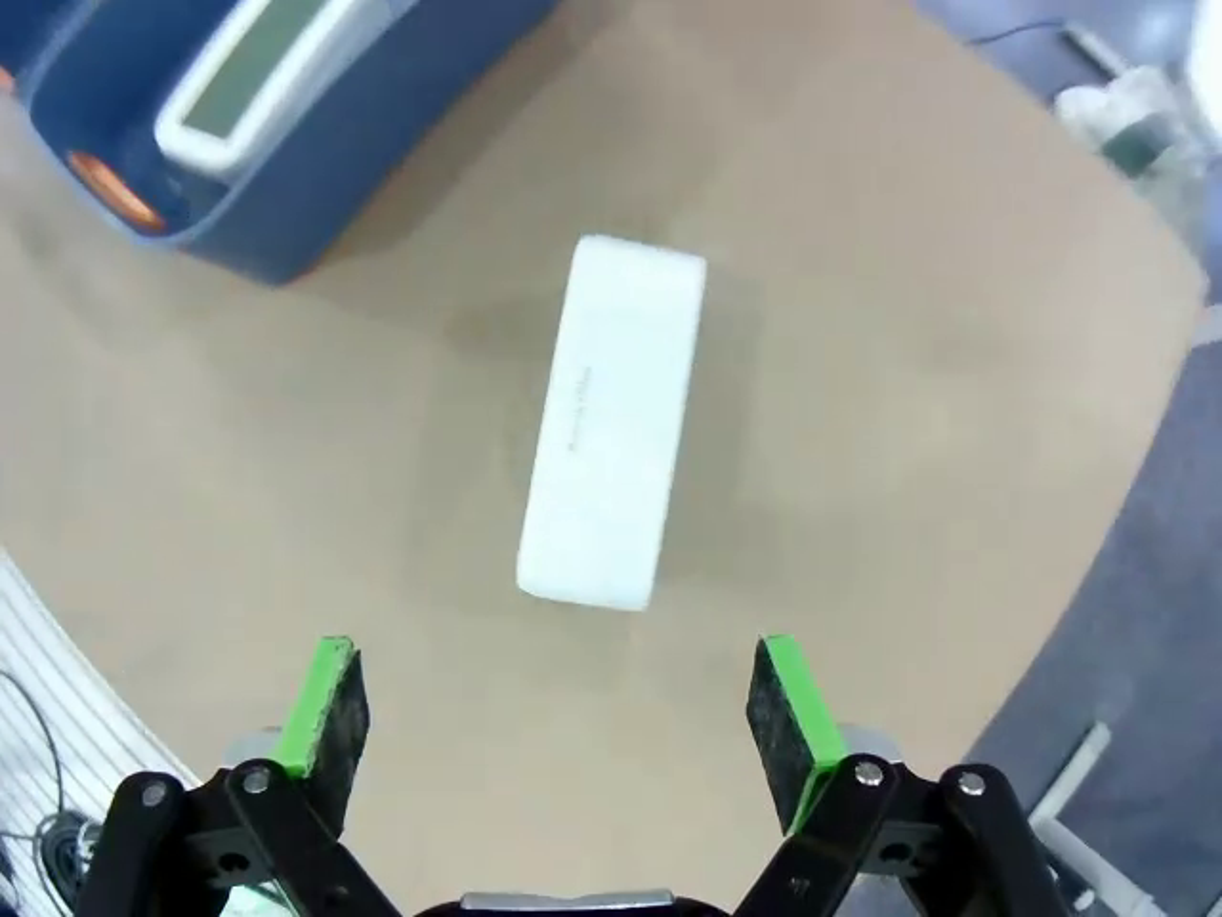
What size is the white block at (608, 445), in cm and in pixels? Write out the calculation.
Actual span ≈ 13.0 cm
Endpoints: (581, 602), (643, 245)
Span in pixels = √((643 − 581)² + (602 − 245)²) = 362 px
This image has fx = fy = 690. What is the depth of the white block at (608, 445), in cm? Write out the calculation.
Distance from the camera = focal length × actual span / span in pixels = 690 × 13.0 / 362 = 24.8 cm
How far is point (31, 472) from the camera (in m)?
0.317
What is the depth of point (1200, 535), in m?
1.178
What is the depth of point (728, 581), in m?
0.304
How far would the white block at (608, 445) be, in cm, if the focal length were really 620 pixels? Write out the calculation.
Distance from the camera = focal length × actual span / span in pixels = 620 × 13.0 / 362 = 22.3 cm
